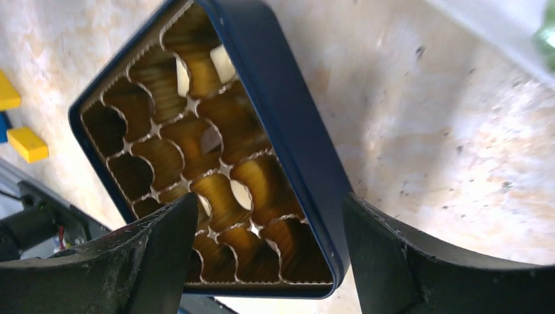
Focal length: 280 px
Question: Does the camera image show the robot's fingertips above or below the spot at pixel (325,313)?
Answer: above

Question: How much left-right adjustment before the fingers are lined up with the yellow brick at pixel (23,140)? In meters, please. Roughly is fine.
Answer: left: 0.36 m

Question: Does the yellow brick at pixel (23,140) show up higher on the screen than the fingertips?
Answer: yes

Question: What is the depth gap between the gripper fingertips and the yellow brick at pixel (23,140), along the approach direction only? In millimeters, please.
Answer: about 200 mm

